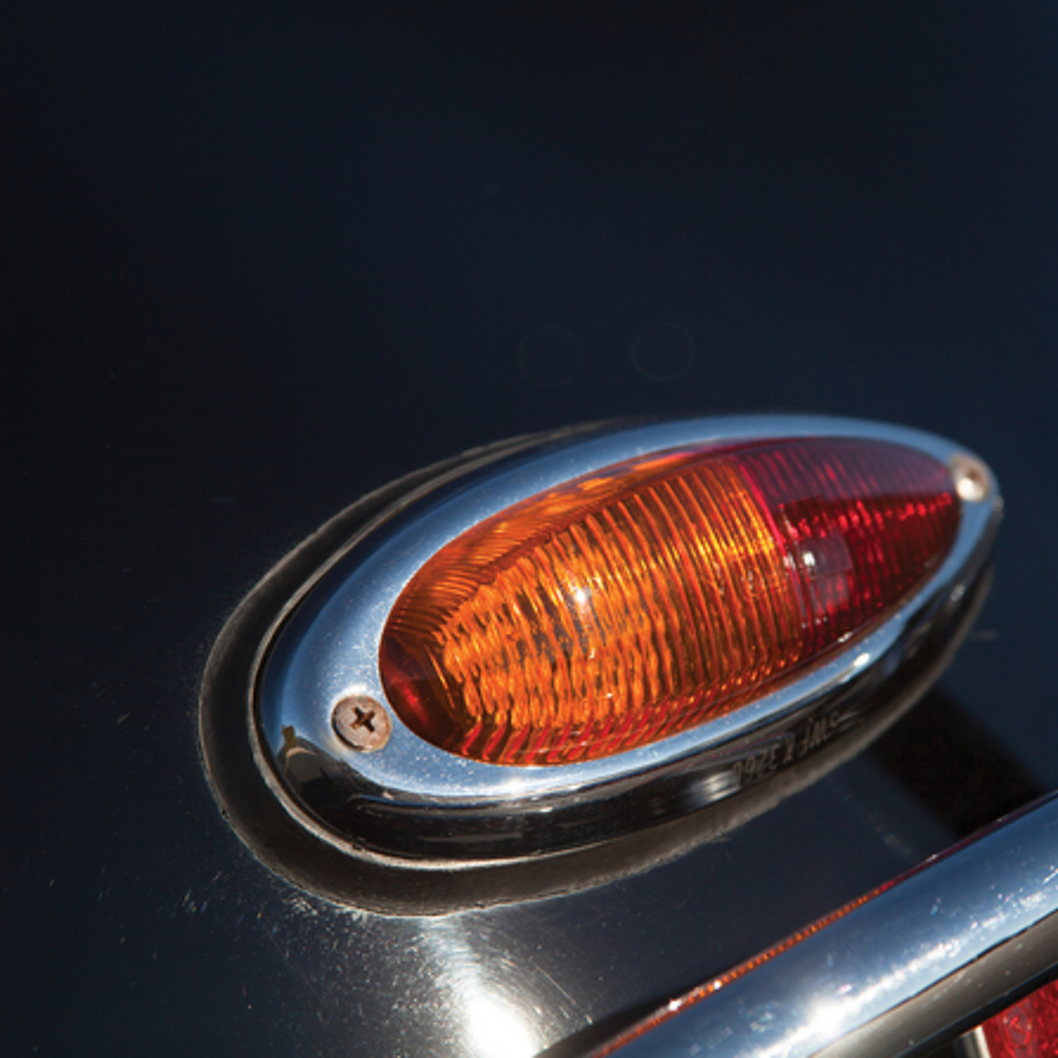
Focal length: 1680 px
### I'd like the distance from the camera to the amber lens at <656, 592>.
~12.1 inches

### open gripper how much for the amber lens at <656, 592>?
~1.9 inches

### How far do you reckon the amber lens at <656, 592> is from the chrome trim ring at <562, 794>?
~1.6 inches

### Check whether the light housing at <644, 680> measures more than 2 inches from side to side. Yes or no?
Yes

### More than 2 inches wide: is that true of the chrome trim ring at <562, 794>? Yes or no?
Yes

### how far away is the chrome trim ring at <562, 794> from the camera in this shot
~11.7 inches

